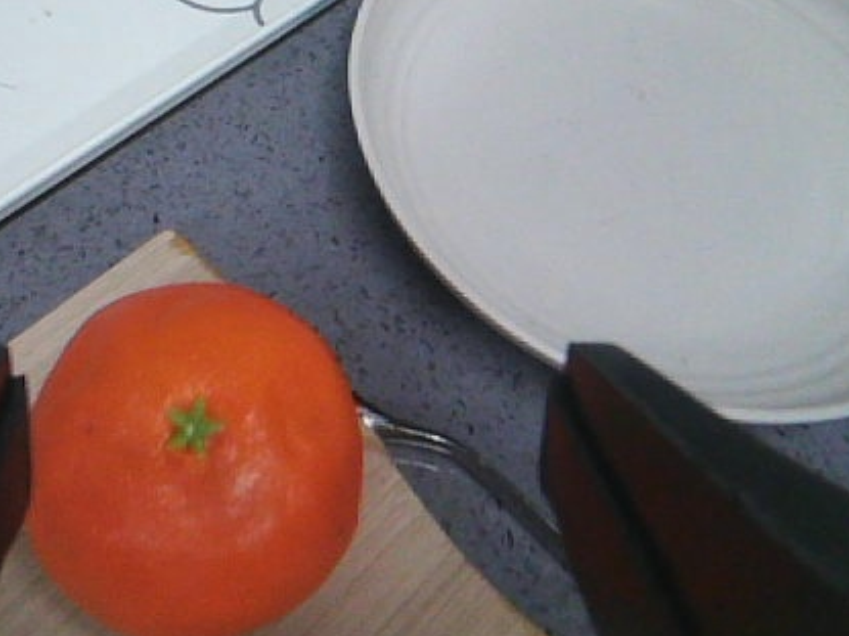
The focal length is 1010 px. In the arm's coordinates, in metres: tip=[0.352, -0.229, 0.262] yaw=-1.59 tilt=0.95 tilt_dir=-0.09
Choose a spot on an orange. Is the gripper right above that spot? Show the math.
Orange: at (197, 446)
Where the gripper would land: (223, 619)
Error right in the picture ~ -0.008 m
Error up in the picture ~ 0.027 m
Picture right, in the arm's axes = (cos(yaw), sin(yaw)) = (cos(-1.59), sin(-1.59)) = (-0.019, -1.000)
Picture up, in the arm's axes = (-sin(yaw), cos(yaw)) = (1.000, -0.019)
Move = error right * picture right + error up * picture up = -0.008 * (-0.019, -1.000) + 0.027 * (1.000, -0.019) = (0.027, 0.007) m
Goal = tip + move = (0.352, -0.229) + (0.027, 0.007) = (0.379, -0.222) m
Length of the move = sqrt(0.027**2 + 0.007**2) = 0.028 m
Lined up (within 0.02 m)? 0.028 >= 0.02, so no
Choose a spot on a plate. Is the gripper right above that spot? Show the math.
Plate: at (647, 111)
Where the gripper would land: (223, 619)
Error right in the picture ~ 0.135 m
Error up in the picture ~ 0.169 m
Picture right, in the arm's axes = (cos(yaw), sin(yaw)) = (cos(-1.59), sin(-1.59)) = (-0.019, -1.000)
Picture up, in the arm's axes = (-sin(yaw), cos(yaw)) = (1.000, -0.019)
Move = error right * picture right + error up * picture up = 0.135 * (-0.019, -1.000) + 0.169 * (1.000, -0.019) = (0.166, -0.138) m
Goal = tip + move = (0.352, -0.229) + (0.166, -0.138) = (0.518, -0.367) m
Length of the move = sqrt(0.166**2 + (-0.138)**2) = 0.216 m
Lined up (within 0.02 m)? 0.216 >= 0.02, so no
